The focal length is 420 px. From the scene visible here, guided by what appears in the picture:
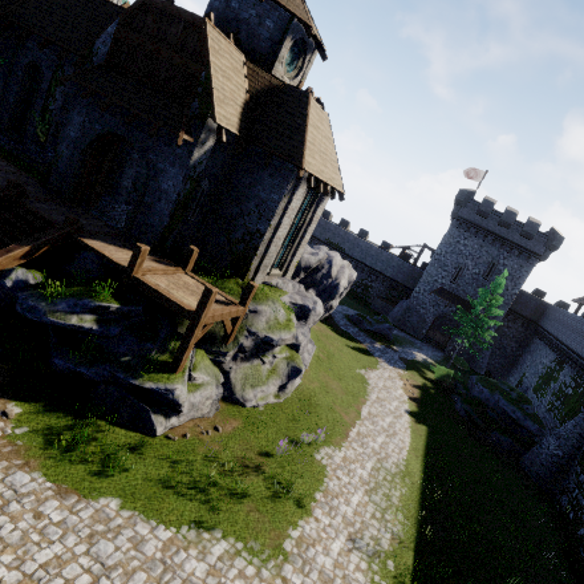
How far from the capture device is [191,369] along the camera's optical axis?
15827 millimetres

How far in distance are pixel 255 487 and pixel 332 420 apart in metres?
7.18

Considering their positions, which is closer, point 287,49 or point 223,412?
point 223,412

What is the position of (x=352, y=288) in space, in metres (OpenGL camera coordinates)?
(8.03, 0.41, -54.60)

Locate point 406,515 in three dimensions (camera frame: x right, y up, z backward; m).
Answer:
(4.51, -8.70, -16.12)

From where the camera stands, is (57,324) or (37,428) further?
(57,324)

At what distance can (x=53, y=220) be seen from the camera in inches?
642

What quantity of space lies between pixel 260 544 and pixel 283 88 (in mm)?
18383

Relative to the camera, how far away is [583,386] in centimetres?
2782

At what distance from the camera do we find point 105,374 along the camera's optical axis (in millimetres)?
13817

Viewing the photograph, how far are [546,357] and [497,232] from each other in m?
14.1

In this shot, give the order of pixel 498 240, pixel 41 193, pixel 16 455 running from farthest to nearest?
1. pixel 498 240
2. pixel 41 193
3. pixel 16 455

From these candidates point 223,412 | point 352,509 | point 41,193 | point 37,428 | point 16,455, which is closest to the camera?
point 16,455

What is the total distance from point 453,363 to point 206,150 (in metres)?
35.7

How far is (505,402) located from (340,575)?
2160 centimetres

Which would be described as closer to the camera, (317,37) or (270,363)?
(270,363)

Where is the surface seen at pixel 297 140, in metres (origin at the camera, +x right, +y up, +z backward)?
(0.34, 6.62, -18.62)

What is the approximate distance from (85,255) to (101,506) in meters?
8.67

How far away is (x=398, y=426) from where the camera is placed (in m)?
23.3

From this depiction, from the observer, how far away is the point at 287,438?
56.9 ft

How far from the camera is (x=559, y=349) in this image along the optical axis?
35.4m

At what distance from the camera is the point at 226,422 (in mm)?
16559

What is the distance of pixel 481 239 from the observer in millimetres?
45241
